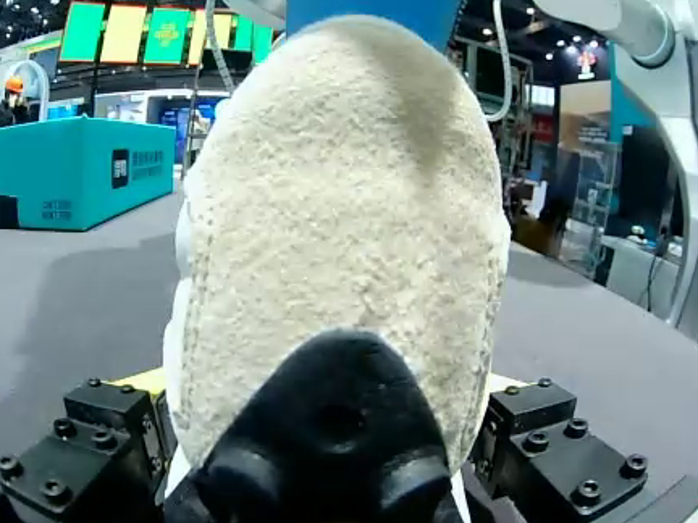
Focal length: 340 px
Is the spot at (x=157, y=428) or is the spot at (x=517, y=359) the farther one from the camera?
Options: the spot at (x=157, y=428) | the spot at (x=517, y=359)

the spot at (x=517, y=359)

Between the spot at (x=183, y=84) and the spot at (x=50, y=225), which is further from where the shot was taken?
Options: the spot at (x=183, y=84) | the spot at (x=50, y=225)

the spot at (x=183, y=84)

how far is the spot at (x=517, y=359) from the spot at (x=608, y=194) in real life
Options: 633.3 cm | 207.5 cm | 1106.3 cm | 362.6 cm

207.5 cm

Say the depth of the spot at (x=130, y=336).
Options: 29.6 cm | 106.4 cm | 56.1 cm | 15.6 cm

15.6 cm

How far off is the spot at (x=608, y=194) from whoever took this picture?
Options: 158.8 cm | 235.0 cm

158.8 cm

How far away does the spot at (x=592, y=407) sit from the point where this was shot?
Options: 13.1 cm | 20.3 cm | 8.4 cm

13.1 cm

